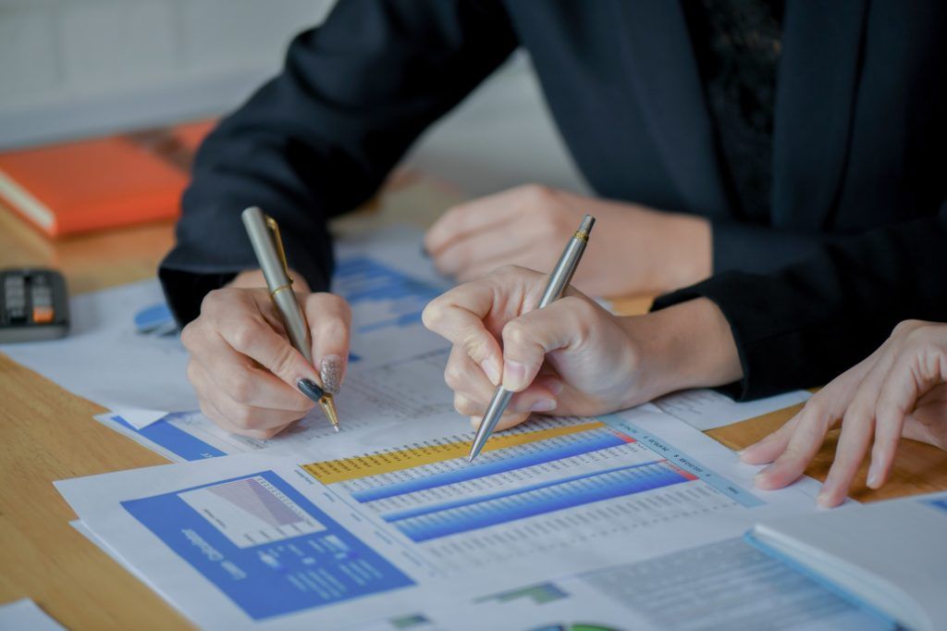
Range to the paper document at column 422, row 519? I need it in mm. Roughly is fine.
673 millimeters.
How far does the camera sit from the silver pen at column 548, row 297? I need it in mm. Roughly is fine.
736 millimeters.
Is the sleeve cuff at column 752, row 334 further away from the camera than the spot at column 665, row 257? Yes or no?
No.
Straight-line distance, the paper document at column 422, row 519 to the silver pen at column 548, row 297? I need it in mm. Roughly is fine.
117 millimeters.
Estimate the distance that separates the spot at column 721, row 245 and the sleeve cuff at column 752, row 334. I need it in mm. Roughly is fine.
135 millimeters.
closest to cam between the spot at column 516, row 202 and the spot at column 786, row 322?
The spot at column 786, row 322.
